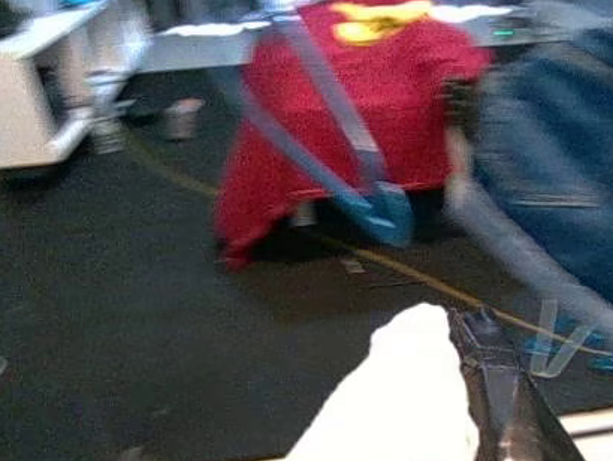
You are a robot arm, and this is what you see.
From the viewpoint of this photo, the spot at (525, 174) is 46.5 centimetres away.
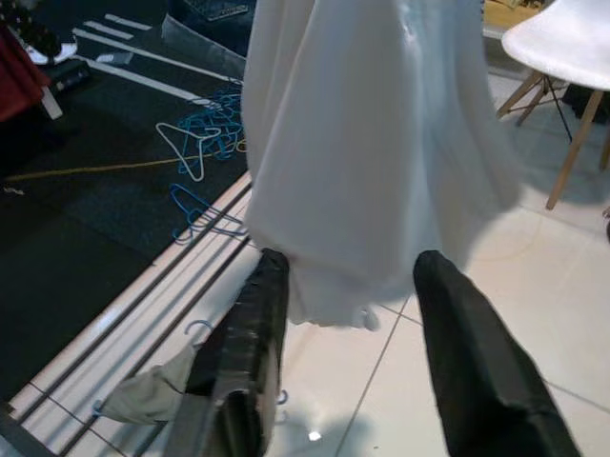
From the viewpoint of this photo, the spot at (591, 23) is 126.0 centimetres away.
